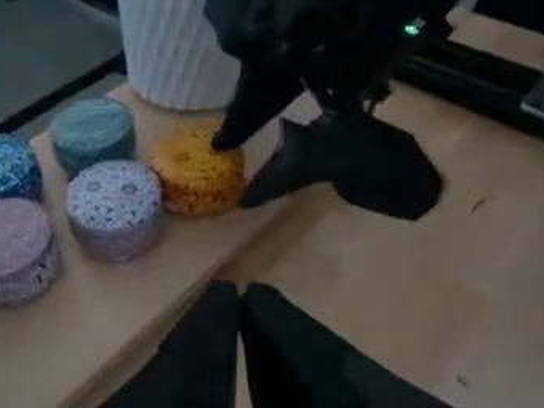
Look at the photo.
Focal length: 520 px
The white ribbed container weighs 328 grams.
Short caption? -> Robot gripper reaching among patterned tins
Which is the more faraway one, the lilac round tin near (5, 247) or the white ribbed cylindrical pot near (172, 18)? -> Looks like the white ribbed cylindrical pot.
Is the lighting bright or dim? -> Dim
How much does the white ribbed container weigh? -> The white ribbed container weighs 328 grams.
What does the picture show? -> A black robotic gripper is at a colourful round tin beside other patterned tins and a white ribbed container on a wooden surface.
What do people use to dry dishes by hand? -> A tea towel
